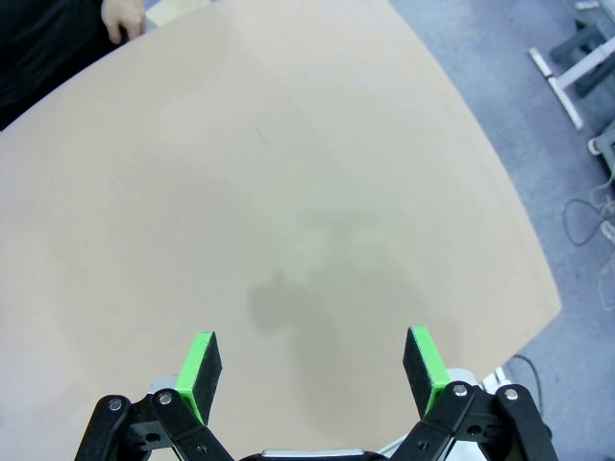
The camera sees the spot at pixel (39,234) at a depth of 335 millimeters.
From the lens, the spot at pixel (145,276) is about 344 millimeters away.
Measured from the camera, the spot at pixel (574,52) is 1502 millimeters away.
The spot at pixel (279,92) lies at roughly 379 millimeters from the camera.
